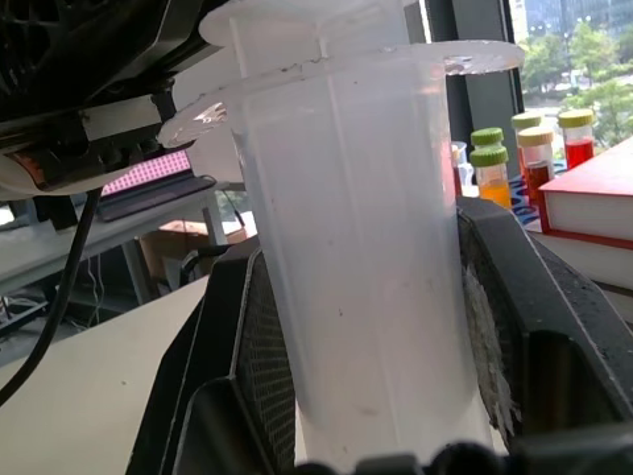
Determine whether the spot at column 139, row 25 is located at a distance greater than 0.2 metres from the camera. no
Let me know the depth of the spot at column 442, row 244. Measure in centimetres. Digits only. 8
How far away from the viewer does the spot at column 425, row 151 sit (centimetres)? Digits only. 8
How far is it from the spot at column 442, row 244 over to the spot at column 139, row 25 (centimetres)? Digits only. 6
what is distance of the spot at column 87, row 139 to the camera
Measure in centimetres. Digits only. 12
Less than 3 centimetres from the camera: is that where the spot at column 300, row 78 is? no
